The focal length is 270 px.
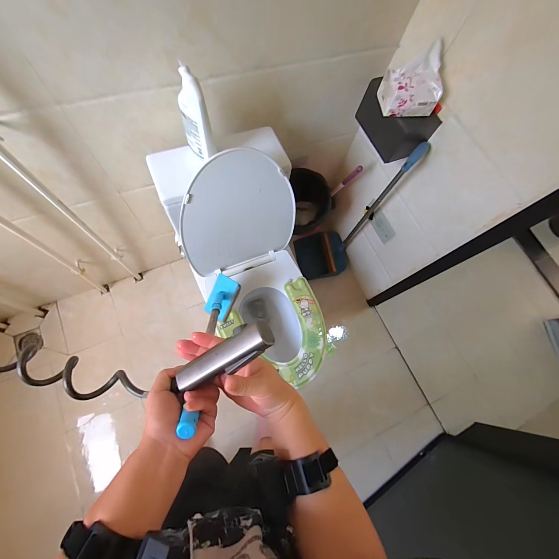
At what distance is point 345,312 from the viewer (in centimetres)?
144.2

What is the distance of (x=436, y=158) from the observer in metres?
0.817

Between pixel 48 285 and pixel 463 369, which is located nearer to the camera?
pixel 48 285

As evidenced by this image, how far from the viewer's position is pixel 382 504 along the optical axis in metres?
1.090

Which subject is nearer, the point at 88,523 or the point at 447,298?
the point at 88,523

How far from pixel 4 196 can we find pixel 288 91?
79.9cm

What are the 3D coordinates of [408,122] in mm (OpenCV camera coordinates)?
(357, -434, 747)

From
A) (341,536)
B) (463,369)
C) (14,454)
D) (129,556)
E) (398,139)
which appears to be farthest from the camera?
(463,369)

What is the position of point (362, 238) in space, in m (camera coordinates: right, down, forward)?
(0.399, -0.195, 1.291)

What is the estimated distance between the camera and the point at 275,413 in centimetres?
35.9

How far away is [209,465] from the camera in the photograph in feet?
1.791

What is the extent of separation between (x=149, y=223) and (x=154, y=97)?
0.533 metres

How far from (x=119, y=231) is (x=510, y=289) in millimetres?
1969

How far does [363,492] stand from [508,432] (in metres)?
0.631

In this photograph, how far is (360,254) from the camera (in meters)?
1.354

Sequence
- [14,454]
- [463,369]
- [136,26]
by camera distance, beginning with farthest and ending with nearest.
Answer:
[463,369] → [14,454] → [136,26]

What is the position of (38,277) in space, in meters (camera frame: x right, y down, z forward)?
(-0.963, -0.008, 1.081)

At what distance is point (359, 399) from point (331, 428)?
0.188 metres

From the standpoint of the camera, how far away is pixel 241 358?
0.306m

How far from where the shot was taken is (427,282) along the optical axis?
1.525m

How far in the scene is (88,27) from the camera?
46.4 cm

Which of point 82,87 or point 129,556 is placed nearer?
point 129,556

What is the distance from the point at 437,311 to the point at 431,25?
1.258 m
